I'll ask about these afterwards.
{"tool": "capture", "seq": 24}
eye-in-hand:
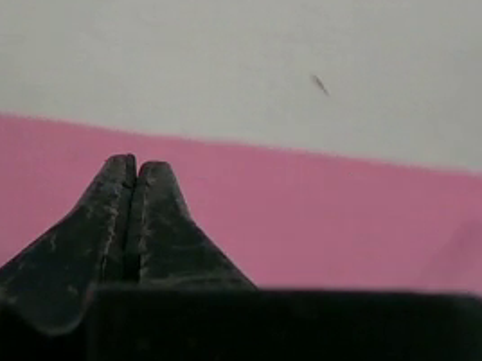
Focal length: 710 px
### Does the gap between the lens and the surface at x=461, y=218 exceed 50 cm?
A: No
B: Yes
A

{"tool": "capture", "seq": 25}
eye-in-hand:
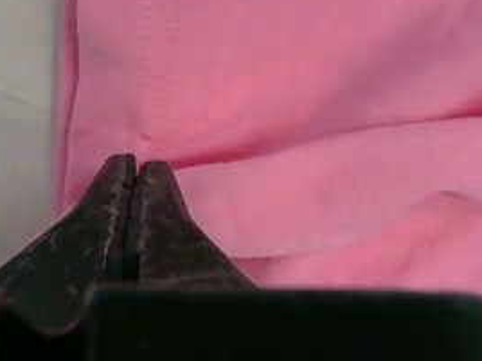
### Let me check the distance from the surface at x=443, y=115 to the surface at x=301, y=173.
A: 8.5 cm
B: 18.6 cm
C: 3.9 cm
C

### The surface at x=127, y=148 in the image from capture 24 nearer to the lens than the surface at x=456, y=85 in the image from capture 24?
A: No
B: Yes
B

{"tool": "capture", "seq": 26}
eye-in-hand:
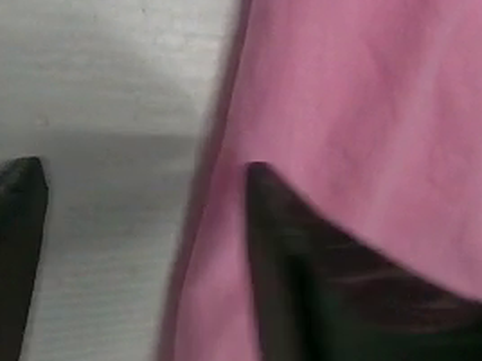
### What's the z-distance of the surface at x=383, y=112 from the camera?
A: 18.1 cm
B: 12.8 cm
A

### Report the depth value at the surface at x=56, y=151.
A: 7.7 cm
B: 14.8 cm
B

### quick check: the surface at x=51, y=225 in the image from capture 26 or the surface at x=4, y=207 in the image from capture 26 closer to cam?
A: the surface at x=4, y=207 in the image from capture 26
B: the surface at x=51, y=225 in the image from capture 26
A

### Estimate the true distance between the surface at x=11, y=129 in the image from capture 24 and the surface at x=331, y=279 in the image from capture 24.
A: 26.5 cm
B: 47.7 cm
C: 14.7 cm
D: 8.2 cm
C

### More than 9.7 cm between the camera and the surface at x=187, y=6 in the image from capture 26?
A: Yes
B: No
A

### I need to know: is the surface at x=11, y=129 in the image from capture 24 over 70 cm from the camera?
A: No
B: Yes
A

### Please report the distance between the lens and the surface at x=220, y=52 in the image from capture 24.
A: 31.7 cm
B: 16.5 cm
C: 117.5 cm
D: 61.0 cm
A

